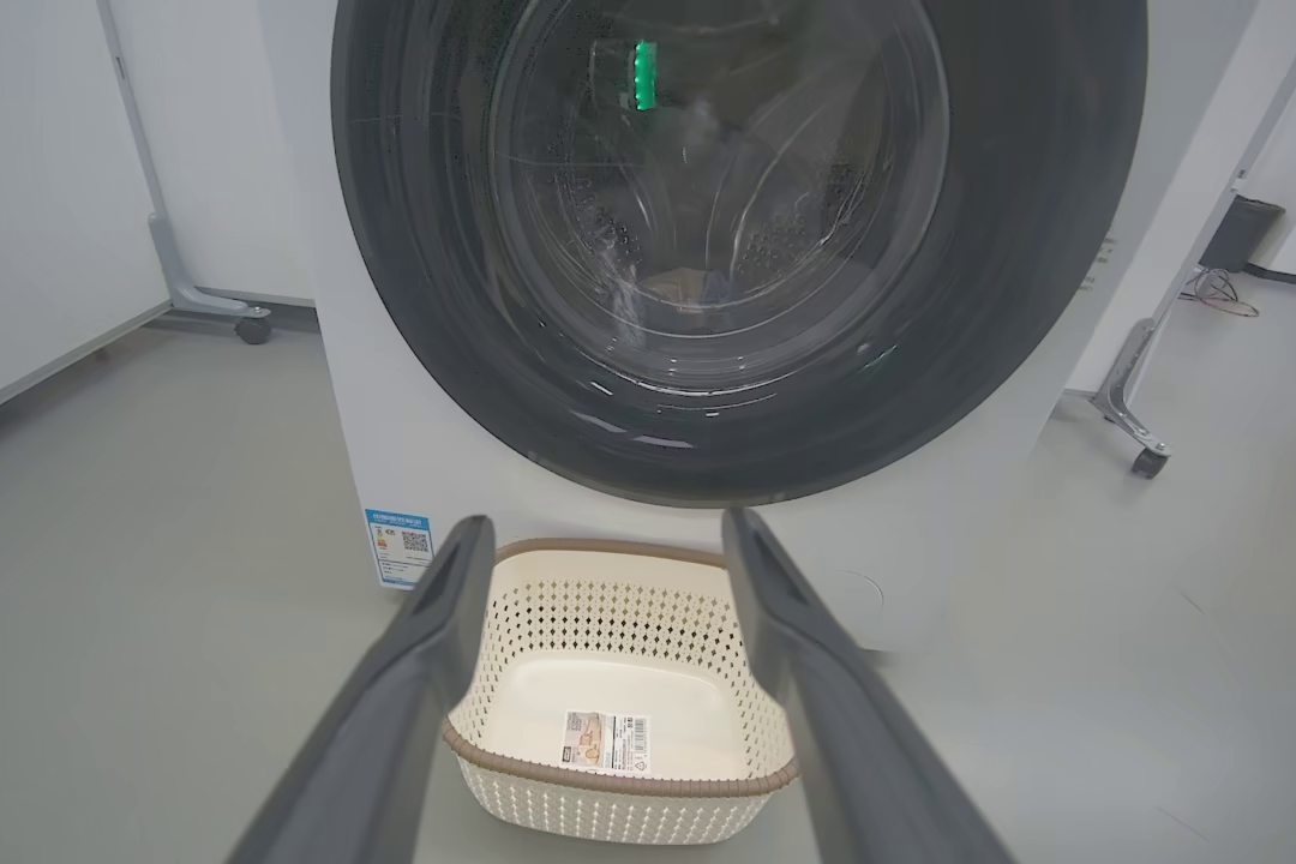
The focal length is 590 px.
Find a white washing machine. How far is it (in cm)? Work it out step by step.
Pixel: (705, 226)
Opposite edges: (322, 324), (1091, 324)
Span in the image = 1091 - 322 = 769 px
Physical span: about 56.2 cm
Depth = focal length * physical span / span in the image = 590 * 56.2 / 769 = 43.1 cm
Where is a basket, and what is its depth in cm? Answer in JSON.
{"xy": [613, 664], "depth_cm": 57.7}
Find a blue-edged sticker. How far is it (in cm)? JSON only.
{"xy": [400, 532], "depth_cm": 58.5}
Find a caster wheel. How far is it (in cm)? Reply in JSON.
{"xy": [251, 328], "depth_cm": 104.5}
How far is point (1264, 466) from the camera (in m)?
1.008
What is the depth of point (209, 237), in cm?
94.9
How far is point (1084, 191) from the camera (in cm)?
31.7
